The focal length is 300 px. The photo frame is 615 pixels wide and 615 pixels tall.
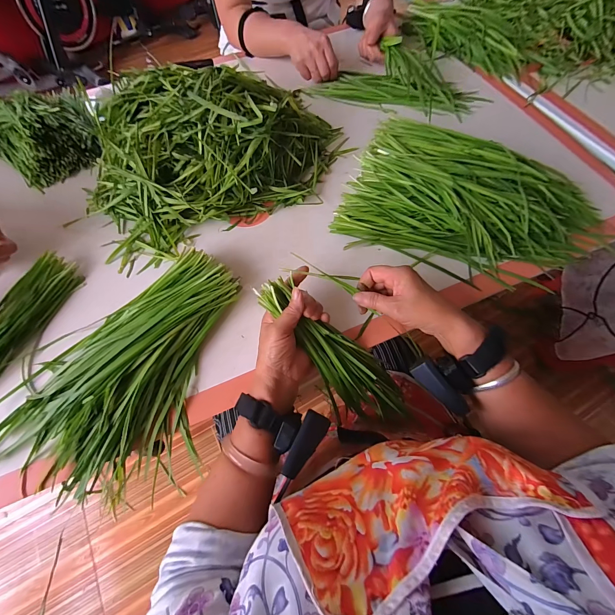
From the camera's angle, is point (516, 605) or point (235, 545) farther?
point (235, 545)

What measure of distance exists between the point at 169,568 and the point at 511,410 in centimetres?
36.7

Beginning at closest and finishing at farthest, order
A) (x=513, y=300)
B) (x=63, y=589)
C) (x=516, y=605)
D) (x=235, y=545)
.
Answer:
1. (x=516, y=605)
2. (x=235, y=545)
3. (x=63, y=589)
4. (x=513, y=300)

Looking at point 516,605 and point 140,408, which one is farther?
point 140,408

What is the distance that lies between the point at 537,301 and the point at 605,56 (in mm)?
738

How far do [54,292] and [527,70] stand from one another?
1.011 meters

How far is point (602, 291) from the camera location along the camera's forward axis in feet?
2.983

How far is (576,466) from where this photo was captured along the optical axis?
299mm

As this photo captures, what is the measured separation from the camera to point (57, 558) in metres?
0.887

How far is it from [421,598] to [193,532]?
0.202 meters

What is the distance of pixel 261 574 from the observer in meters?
0.218

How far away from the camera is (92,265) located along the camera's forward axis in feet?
1.475

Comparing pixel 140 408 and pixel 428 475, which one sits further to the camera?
pixel 140 408

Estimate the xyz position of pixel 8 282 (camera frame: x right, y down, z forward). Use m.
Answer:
(-0.472, -0.041, 0.442)

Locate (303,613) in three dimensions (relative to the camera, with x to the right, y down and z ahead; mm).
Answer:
(-3, 186, 188)

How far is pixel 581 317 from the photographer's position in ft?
3.378

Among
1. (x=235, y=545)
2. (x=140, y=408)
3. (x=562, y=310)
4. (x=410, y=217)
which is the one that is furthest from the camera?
(x=562, y=310)

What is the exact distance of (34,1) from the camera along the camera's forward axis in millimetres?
1650

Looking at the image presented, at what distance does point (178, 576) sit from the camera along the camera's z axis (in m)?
0.258

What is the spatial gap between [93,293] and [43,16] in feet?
8.437

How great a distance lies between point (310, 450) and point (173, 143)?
1.561ft

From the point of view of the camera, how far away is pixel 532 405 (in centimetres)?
31.7

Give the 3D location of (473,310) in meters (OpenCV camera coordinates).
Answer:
(0.688, 0.010, 1.272)
